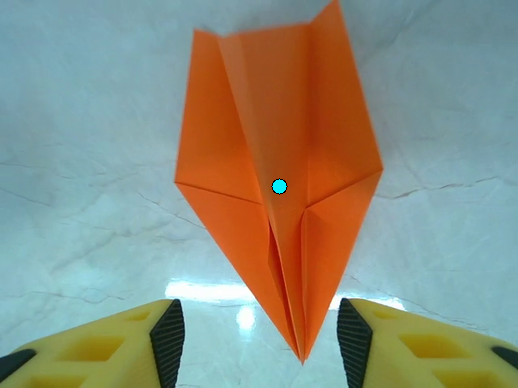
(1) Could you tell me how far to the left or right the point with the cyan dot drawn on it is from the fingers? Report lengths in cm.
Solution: Right by 1.0 centimetres
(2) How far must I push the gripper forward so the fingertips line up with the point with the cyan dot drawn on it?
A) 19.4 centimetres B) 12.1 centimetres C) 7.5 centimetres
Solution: C) 7.5 centimetres
